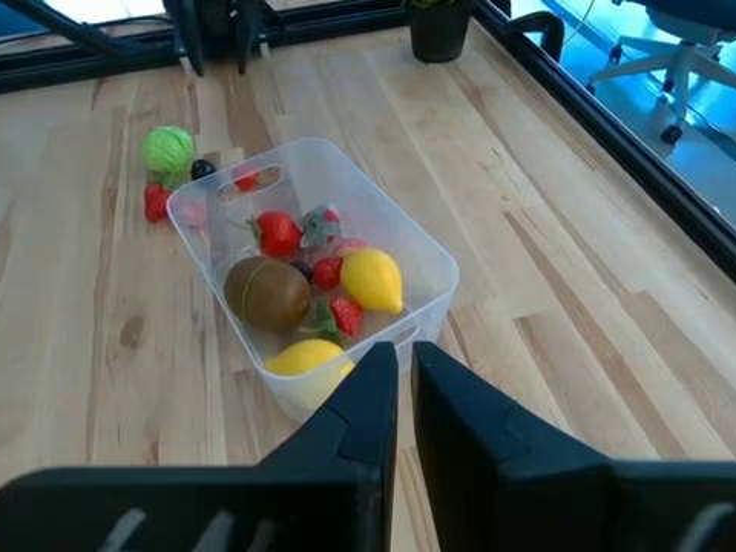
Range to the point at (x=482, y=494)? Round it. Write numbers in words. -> Six centimetres.
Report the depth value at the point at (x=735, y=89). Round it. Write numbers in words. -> Two hundred thirteen centimetres.
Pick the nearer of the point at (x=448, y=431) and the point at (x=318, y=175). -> The point at (x=448, y=431).
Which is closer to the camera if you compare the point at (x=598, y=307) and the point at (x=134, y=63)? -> The point at (x=598, y=307).
